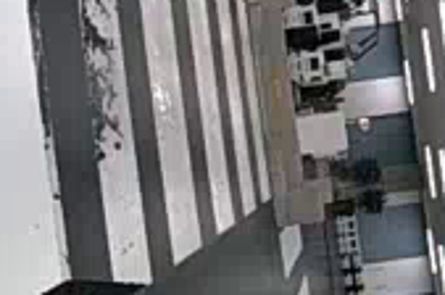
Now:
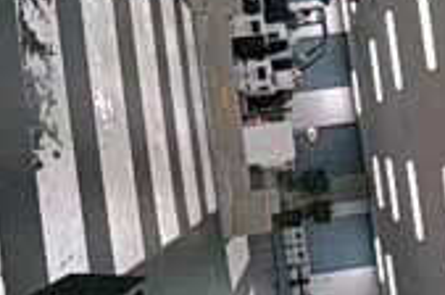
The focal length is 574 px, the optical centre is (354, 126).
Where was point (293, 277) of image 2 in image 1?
[345, 266]
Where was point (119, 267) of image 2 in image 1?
[177, 255]
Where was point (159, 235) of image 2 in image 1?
[215, 224]
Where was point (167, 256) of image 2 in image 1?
[222, 245]
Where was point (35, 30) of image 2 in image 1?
[97, 25]
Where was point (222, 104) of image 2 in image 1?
[275, 94]
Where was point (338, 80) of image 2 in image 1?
[391, 70]
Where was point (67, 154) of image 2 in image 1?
[127, 144]
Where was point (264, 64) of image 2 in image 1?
[317, 54]
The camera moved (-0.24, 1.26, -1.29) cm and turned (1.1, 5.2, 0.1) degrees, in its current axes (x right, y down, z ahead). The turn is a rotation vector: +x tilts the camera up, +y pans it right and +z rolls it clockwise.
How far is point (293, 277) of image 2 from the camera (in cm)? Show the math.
In image 1: (345, 266)
Lens distortion: small
Corrected for the turn = (345, 266) rotated by (-1.1, -5.2, -0.1) degrees = (293, 279)
Shift in y = 279 - 277 = 2 px, too small to triangulate
Estimated depth ≈ 1328.7 cm
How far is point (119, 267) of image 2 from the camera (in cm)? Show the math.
In image 1: (177, 255)
Lens distortion: small
Corrected for the turn = (177, 255) rotated by (-1.1, -5.2, -0.1) degrees = (117, 271)
Shift in y = 271 - 267 = 4 px, too small to triangulate
Estimated depth ≈ 309.2 cm
